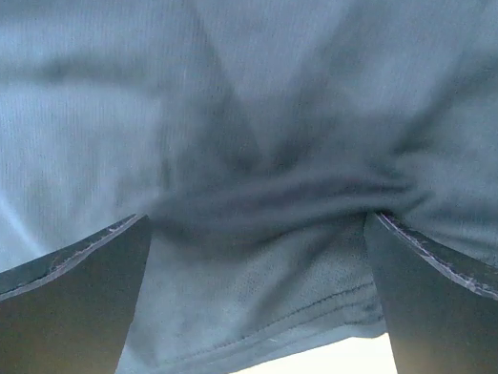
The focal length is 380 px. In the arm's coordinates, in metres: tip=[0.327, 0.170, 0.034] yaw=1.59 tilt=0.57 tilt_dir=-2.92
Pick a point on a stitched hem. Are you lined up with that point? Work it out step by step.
Stitched hem: at (279, 332)
Where the gripper would land: (260, 212)
Error right in the image ≈ 0.007 m
Error up in the image ≈ -0.064 m
Image right, in the arm's axes = (cos(yaw), sin(yaw)) = (cos(1.59), sin(1.59)) = (-0.019, 1.000)
Image up, in the arm's axes = (-sin(yaw), cos(yaw)) = (-1.000, -0.019)
Move = error right * image right + error up * image up = 0.007 * (-0.019, 1.000) + (-0.064) * (-1.000, -0.019) = (0.064, 0.008) m
New position = tip + move = (0.327, 0.170) + (0.064, 0.008) = (0.391, 0.178) m
Length of the move = sqrt(0.064^2 + 0.008^2) = 0.064 m
Lined up (within 0.02 m)? 0.064 >= 0.02, so no
